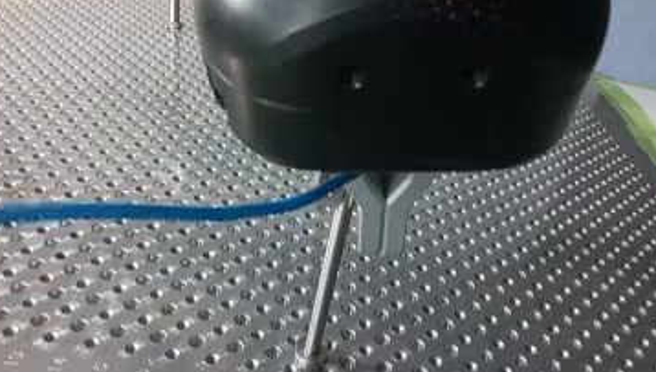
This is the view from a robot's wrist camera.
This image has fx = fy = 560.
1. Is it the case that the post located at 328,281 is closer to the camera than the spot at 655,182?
yes
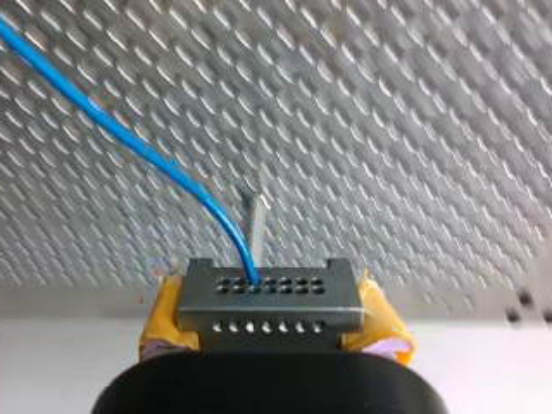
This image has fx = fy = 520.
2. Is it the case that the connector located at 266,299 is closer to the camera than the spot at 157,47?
yes
